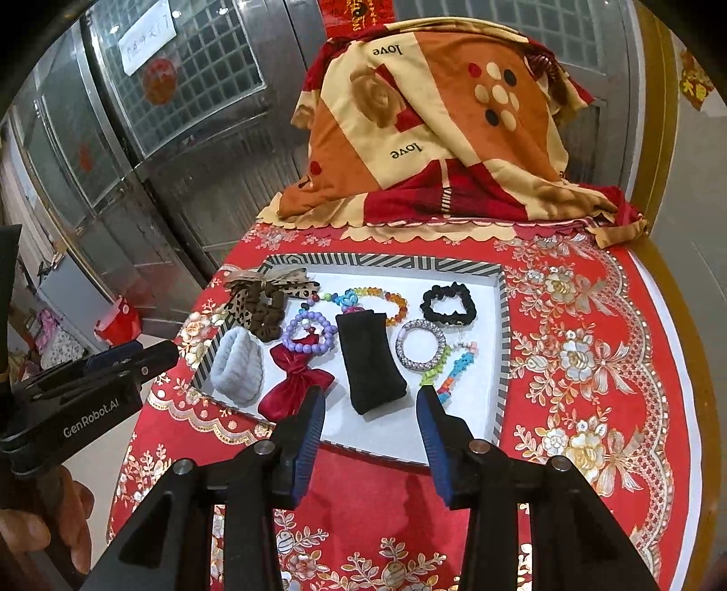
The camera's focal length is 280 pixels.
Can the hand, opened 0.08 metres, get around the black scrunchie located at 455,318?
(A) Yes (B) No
(A) Yes

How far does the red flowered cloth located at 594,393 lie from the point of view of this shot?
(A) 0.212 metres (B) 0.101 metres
(A) 0.212 metres

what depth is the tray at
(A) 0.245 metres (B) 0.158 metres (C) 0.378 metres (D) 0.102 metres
(A) 0.245 metres

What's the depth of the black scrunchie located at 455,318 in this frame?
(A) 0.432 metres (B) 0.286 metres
(B) 0.286 metres

